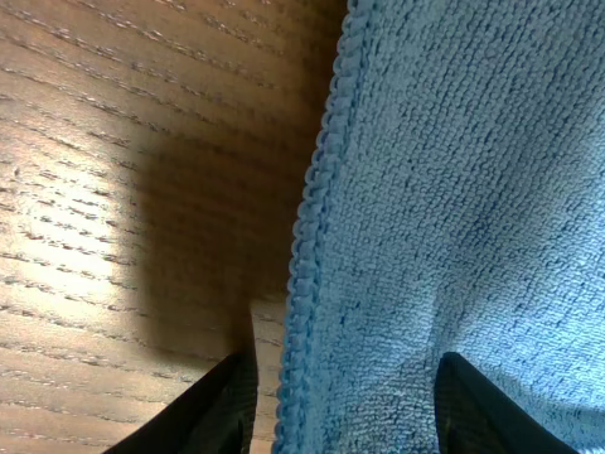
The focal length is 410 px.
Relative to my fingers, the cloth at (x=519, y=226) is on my right.
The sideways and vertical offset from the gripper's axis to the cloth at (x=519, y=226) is 4.1 cm right and 3.2 cm up.
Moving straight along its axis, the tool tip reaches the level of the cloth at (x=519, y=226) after 1.3 cm.
